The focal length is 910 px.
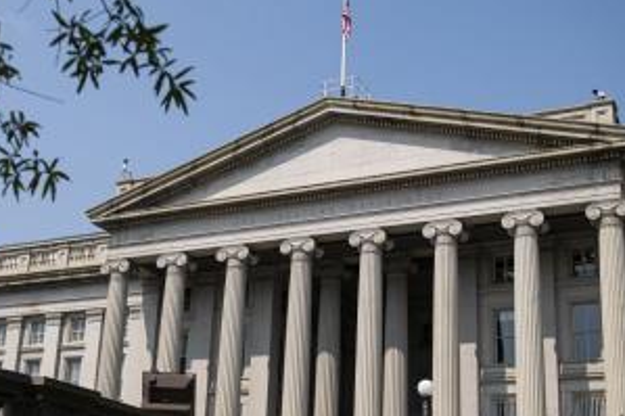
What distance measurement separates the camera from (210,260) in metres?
46.4

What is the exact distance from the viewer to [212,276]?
48391 millimetres

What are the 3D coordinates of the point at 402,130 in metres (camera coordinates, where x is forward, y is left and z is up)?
(41.62, -4.02, 3.46)

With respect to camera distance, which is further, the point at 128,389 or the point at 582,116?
the point at 128,389

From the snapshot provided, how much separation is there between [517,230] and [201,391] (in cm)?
1771

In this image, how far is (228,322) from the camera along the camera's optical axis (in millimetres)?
42533

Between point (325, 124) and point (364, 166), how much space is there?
3078mm

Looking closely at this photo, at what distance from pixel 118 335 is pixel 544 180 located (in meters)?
21.9

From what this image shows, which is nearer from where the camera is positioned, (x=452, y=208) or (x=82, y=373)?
(x=452, y=208)

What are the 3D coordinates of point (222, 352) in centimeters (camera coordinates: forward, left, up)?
(4240, 424, -679)

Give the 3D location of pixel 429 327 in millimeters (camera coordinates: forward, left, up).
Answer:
(49337, -6261, -6438)

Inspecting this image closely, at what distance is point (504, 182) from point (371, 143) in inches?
263

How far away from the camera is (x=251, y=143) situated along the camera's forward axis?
44.2 metres

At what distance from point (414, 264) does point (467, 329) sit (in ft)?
14.7

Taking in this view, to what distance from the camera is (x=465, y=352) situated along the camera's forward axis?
135ft

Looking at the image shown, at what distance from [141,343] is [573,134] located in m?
25.1

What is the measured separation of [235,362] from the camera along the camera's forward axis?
42.0 metres

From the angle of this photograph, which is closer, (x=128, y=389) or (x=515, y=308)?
(x=515, y=308)

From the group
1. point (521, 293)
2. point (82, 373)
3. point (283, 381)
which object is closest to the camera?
point (521, 293)

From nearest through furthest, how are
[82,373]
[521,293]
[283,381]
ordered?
[521,293]
[283,381]
[82,373]

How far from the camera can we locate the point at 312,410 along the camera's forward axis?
43.8m

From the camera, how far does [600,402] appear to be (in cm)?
3873

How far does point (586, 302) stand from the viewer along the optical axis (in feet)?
134
